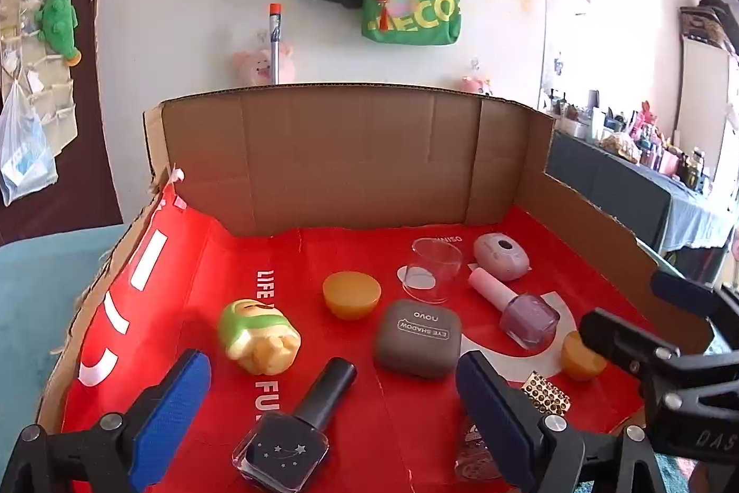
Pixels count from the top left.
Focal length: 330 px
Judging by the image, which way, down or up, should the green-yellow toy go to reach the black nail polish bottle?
down

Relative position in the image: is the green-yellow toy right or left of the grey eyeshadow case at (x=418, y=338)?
left

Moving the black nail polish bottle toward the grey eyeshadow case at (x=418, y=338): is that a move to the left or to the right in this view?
right

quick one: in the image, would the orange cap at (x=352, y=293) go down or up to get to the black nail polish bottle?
down

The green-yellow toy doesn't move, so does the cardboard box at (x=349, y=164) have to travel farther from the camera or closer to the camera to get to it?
closer

